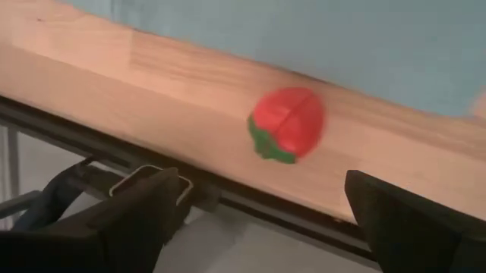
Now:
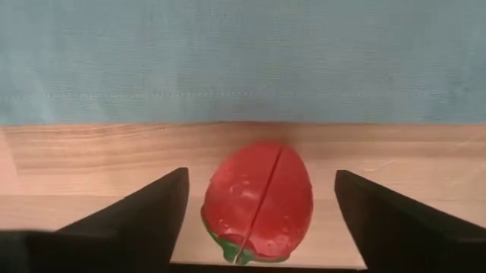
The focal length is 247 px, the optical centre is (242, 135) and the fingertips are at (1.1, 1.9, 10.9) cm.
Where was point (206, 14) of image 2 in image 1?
out of view
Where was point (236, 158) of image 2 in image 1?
[281, 92]
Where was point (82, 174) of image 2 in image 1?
[169, 79]
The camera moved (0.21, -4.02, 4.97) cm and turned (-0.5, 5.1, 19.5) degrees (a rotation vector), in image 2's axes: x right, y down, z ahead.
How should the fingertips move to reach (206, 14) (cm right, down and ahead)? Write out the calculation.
Same point in image 1: out of view, so can't triangulate
Depth ~ 9.4 cm
Right of the camera = (x - centre x) * depth / focal length = (206 - 242) * 9.4 / 247 = -1.4 cm
Down from the camera = (y - centre y) * depth / focal length = (14 - 135) * 9.4 / 247 = -4.6 cm
From the fingertips = (right, down, depth) - fingertips = (-1.4, -4.6, 9.4) - (1.1, 1.9, 10.9) = (-2.5, -6.5, -1.5) cm
Is that point where the fingertips would close? no
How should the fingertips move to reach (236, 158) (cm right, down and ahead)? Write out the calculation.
Same point in image 1: (281, 92)
Lens distortion: small
Corrected for the turn = (281, 92) rotated by (0.5, -5.1, -19.5) degrees = (242, 83)
Parallax in y = 83 - 158 = -75 px
Pixels from centre = 83 - 135 = -52 px
Depth = (focal length * move down - pixels from centre * move ahead) / parallax = (247 * (-4.02) - (-52) * 4.97) / (-75) = (-992.94 - (-258.44)) / (-75) = -734.5 / (-75) = 9.8 cm
Right of the camera = (x - centre x) * depth / focal length = (236 - 242) * 9.8 / 247 = -0.2 cm
Down from the camera = (y - centre y) * depth / focal length = (158 - 135) * 9.8 / 247 = 0.9 cm
From the fingertips = (right, down, depth) - fingertips = (-0.2, 0.9, 9.8) - (1.1, 1.9, 10.9) = (-1.3, -1.0, -1.1) cm
Is that point where the fingertips would close? maybe
